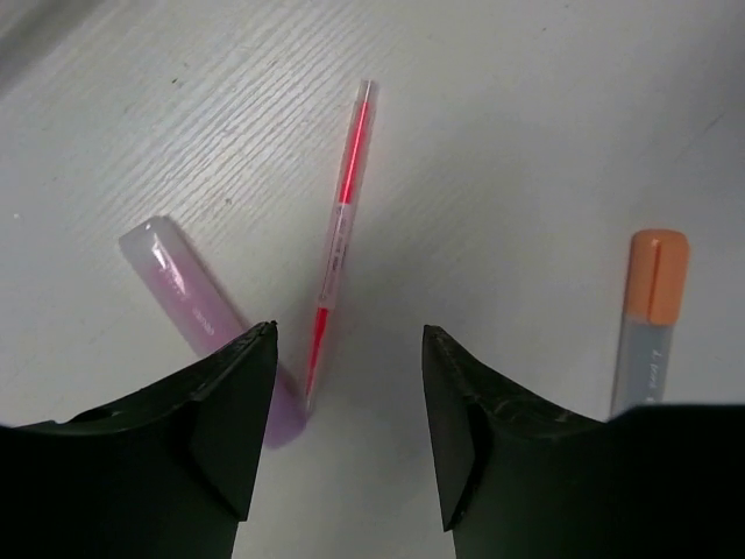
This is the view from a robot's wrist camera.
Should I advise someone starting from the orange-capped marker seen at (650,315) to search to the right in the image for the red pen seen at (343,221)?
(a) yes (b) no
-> (b) no
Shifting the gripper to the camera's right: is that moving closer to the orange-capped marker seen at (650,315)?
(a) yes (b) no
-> (a) yes
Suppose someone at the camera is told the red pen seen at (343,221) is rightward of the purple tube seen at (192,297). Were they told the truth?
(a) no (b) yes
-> (b) yes
